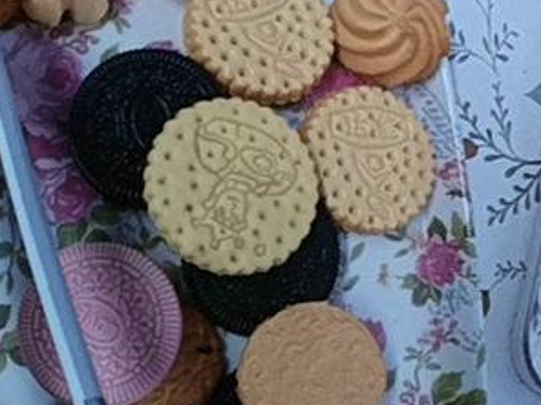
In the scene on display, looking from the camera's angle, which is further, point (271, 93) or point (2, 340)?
point (271, 93)

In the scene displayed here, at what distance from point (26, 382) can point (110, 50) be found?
3.97 inches

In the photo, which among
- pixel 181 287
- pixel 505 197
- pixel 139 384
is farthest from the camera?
pixel 505 197

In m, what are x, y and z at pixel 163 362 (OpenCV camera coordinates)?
(-0.027, 0.041, 0.154)

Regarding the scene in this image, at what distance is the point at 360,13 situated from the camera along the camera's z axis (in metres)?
0.195

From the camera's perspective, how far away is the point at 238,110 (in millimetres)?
169

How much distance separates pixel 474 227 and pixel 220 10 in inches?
4.13

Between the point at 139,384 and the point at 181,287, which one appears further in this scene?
the point at 181,287

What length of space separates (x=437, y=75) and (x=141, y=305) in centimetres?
12.2

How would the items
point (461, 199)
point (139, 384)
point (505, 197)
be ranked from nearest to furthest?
1. point (139, 384)
2. point (461, 199)
3. point (505, 197)

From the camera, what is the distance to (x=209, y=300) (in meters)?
0.166

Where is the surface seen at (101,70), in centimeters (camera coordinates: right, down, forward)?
(-4.6, -3.8, 16.6)

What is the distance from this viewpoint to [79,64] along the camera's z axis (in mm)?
177

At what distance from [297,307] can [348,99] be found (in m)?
0.068

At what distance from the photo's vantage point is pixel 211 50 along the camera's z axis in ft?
0.588

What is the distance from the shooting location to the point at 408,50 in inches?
7.56

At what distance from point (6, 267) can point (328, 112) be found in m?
0.104

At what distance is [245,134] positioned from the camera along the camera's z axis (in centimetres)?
16.9

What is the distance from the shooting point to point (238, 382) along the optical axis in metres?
0.158

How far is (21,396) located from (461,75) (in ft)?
0.617

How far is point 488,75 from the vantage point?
0.232 m

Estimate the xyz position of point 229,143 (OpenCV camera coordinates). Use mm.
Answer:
(-11, -16, 166)
